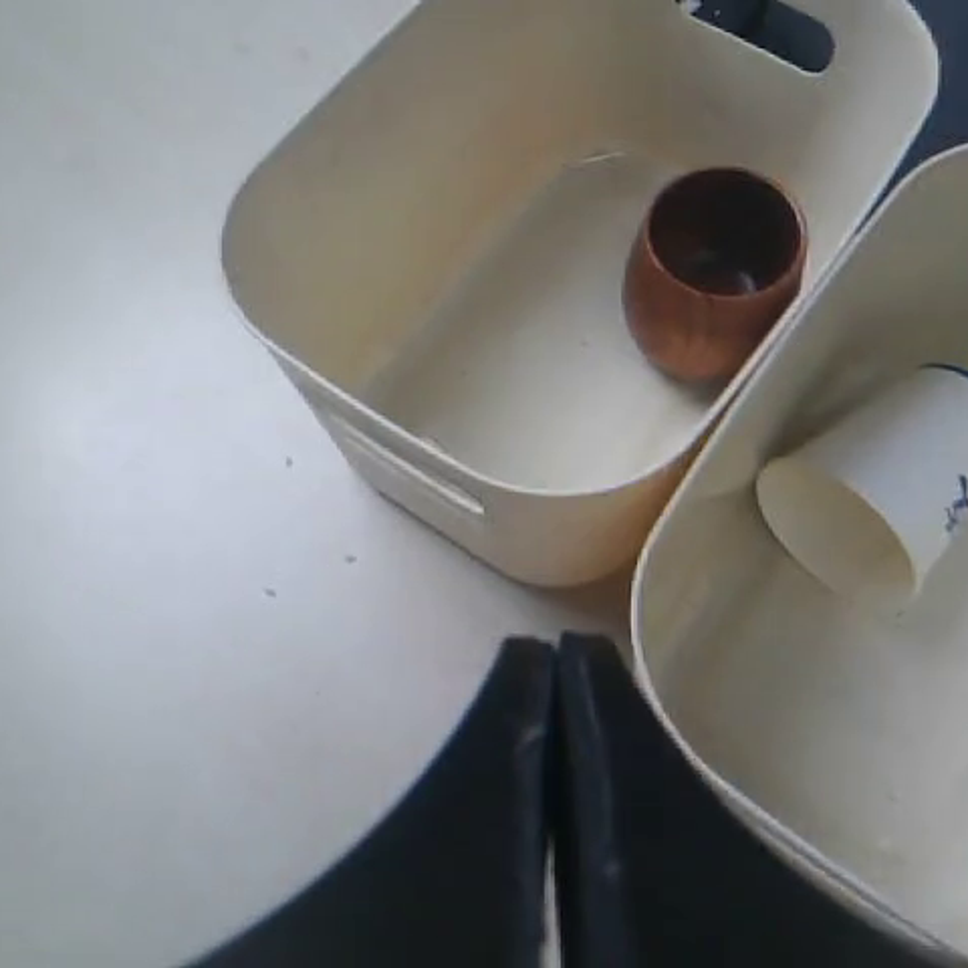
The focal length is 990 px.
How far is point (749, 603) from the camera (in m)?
0.417
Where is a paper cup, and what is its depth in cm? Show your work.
Pixel: (874, 499)
Endpoints: (842, 420), (954, 533)
Apparent span = sqrt((954 - 842)^2 + (533 - 420)^2) = 159 px
Actual span: about 5.9 cm
Depth = focal length * actual span / apparent span = 990 * 5.9 / 159 = 36.7 cm
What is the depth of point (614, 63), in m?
0.461
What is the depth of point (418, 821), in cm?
7.7
